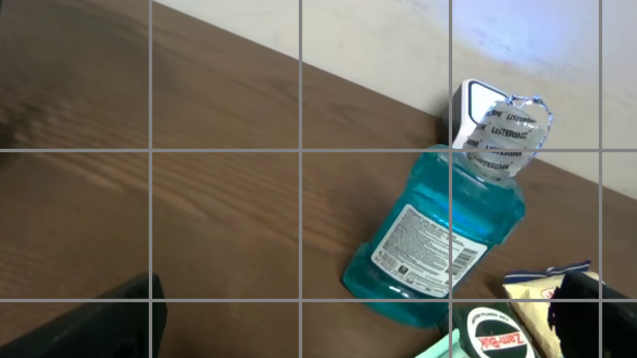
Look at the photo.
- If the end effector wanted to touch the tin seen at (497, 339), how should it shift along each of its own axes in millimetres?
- Travel 101 millimeters to the right, 174 millimeters down and 129 millimeters forward.
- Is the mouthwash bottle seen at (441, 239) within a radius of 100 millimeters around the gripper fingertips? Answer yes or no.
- no
